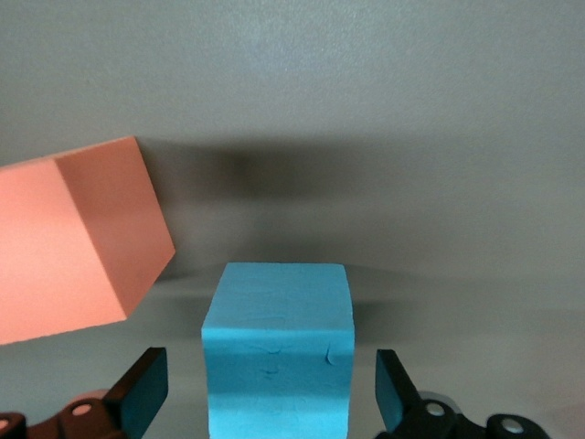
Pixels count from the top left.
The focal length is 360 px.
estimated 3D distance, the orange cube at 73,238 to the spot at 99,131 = 70 millimetres
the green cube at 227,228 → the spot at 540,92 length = can't see any green cube
